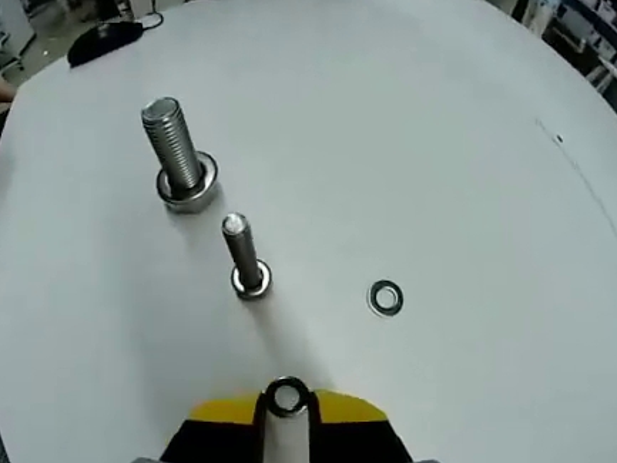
closer to camera (the washer located at 287,398 vs the surface at 436,335): the washer located at 287,398
closer to camera (the thin stud located at 245,257 vs the surface at 355,170): the thin stud located at 245,257
closer to camera (the surface at 475,291 vs the surface at 403,194): the surface at 475,291
closer to camera (the surface at 255,175 vs the surface at 368,282): the surface at 368,282
the thin stud located at 245,257 distance from the surface at 436,335: 106 mm
camera-to-surface at 167,218 distance: 161 mm
